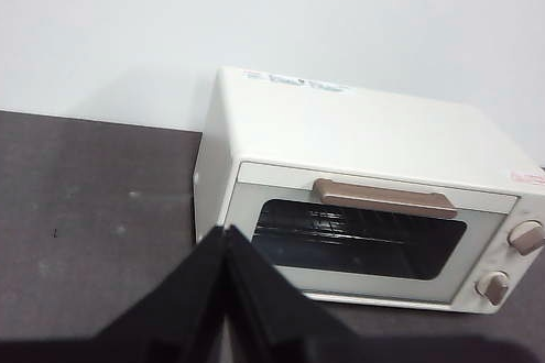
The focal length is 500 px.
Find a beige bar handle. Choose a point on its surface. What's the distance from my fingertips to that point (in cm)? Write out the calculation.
Where the fingertips would meet: pixel (227, 261), depth: about 12.3 cm
Beige bar handle: pixel (417, 204), depth: about 46.2 cm
Ahead = object depth - fingertip depth = 46.2 - 12.3 = 33.9 cm
Right of the fingertips: about 17.7 cm
Down from the fingertips: about 2.8 cm
Straight-line distance = sqrt(ahead^2 + right^2 + down^2) = sqrt(33.9^2 + 17.7^2 + 2.8^2) = 38.3 cm
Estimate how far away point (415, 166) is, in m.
0.493
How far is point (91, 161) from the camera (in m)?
0.725
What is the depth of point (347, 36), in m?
0.794
